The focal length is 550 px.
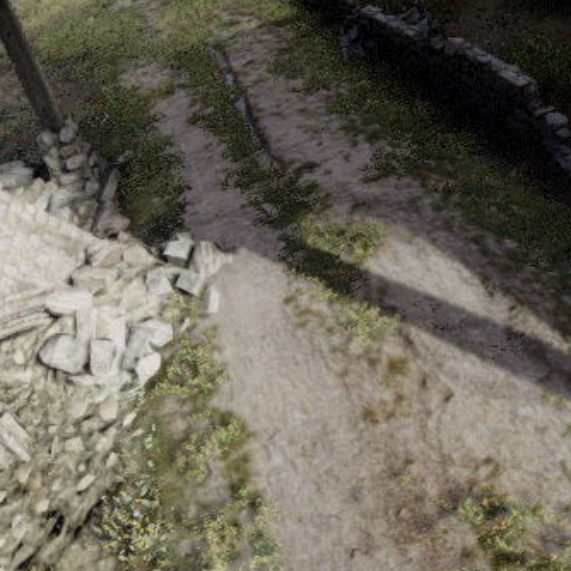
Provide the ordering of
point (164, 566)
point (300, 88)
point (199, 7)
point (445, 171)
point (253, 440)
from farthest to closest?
point (199, 7)
point (300, 88)
point (445, 171)
point (253, 440)
point (164, 566)

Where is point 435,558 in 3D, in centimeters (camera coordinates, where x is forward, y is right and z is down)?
(420, 100, 187)

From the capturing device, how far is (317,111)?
879cm

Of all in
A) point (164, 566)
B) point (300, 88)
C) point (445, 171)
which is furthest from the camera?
point (300, 88)

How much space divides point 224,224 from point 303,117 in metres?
2.78

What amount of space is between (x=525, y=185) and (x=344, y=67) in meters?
4.21

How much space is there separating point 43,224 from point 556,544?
5.97 metres

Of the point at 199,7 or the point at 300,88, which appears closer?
the point at 300,88

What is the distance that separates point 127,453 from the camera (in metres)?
5.13

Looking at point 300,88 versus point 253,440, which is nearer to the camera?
point 253,440

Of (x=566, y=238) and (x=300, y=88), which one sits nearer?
(x=566, y=238)

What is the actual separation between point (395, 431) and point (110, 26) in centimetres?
1351

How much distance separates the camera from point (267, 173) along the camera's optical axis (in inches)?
310

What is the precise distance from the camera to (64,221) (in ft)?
22.4

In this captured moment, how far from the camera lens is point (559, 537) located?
421 centimetres

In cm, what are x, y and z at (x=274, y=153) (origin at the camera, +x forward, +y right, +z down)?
(824, -20, -204)

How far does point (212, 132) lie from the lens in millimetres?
8971

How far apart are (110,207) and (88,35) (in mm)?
7992

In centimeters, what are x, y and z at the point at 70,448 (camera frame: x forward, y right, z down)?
(526, -211, 158)

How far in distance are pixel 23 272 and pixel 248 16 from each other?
9.17 m

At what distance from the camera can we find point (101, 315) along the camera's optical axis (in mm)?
6034

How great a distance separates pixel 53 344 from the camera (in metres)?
5.71

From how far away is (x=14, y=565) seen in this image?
15.1 ft
